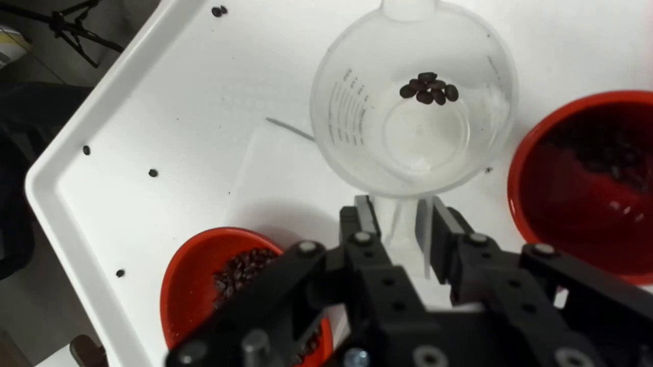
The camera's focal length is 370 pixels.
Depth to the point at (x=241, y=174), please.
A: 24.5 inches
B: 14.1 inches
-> B
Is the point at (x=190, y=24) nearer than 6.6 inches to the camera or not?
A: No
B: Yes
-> A
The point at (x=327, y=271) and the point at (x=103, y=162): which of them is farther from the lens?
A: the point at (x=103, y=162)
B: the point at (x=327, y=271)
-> A
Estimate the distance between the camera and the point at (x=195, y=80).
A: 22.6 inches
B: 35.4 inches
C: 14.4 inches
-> C
